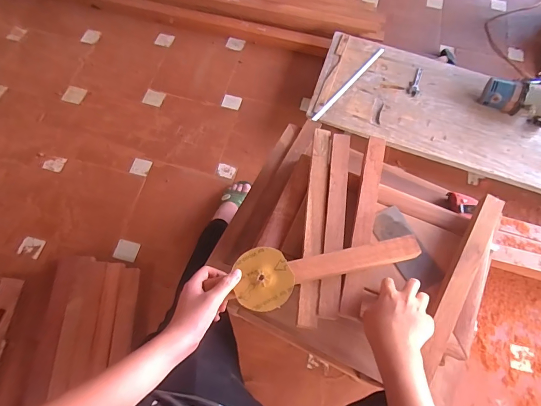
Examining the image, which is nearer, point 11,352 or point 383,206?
point 383,206

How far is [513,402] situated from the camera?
40.22 inches

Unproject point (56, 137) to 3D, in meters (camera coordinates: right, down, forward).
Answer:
(-0.801, -0.245, 1.324)

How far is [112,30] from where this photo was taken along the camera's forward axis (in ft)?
5.263

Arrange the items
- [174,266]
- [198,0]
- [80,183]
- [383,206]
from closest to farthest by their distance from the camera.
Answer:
[383,206] < [174,266] < [80,183] < [198,0]

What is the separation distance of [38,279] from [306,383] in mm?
881

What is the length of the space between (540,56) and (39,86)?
2.216 metres

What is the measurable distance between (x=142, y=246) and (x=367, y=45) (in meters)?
1.146

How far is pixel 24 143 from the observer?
131.6 centimetres

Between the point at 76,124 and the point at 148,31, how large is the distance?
567mm

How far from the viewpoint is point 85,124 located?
134.2 cm

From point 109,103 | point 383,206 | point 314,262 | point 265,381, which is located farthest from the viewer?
point 109,103

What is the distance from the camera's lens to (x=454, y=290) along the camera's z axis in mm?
556

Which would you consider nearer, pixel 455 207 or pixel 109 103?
pixel 455 207

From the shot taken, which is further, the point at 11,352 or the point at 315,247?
the point at 11,352

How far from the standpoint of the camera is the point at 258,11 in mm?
1564

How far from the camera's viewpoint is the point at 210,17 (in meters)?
1.581

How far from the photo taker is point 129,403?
40.1 cm

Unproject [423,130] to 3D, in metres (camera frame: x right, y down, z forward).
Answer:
(0.544, -0.258, 1.252)

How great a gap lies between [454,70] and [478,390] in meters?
1.119

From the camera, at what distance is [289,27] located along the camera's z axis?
1.557m

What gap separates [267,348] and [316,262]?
617mm

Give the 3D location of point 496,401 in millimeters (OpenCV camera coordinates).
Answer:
(656, 574, 1022)
